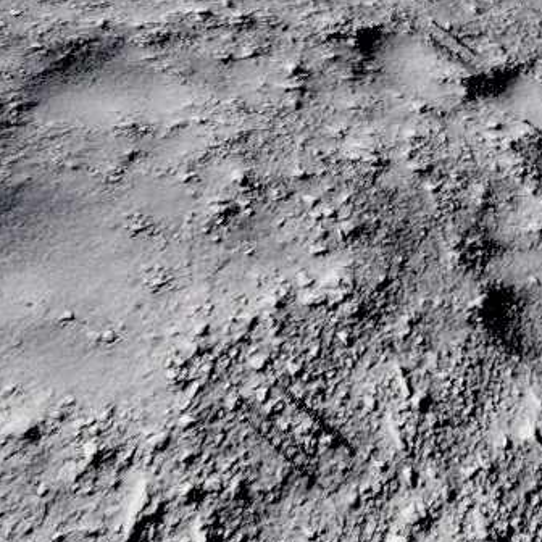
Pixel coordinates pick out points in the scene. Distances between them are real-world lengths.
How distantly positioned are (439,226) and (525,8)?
11.9 ft

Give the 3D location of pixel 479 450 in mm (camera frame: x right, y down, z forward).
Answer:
(819, 704, 1904)

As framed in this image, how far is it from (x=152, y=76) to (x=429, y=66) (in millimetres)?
2082

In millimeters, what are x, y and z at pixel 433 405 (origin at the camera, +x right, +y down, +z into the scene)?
(670, 555, 2034)

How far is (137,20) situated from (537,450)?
3939 mm

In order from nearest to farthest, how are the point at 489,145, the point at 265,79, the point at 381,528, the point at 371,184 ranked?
the point at 381,528
the point at 371,184
the point at 489,145
the point at 265,79

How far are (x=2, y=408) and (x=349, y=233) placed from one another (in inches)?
66.8

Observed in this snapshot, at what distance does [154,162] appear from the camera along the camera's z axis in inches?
117

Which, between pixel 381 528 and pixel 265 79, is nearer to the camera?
pixel 381 528

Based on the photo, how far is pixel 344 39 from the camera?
418 centimetres

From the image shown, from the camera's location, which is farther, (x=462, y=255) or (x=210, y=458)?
(x=462, y=255)

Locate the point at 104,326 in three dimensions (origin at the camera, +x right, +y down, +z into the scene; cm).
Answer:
(-68, 24, 223)

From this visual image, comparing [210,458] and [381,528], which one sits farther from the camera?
[210,458]

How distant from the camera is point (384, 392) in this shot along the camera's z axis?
2.07m

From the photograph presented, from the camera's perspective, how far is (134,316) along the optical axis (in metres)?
2.27

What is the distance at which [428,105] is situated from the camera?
3.60 m

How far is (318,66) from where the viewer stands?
3.84 metres

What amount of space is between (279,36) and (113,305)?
278cm

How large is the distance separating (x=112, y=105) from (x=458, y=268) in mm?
2272

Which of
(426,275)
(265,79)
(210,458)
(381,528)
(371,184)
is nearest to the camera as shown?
(381,528)

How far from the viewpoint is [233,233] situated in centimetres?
264

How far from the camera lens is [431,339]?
2.25 metres

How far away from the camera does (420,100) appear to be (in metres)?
3.63
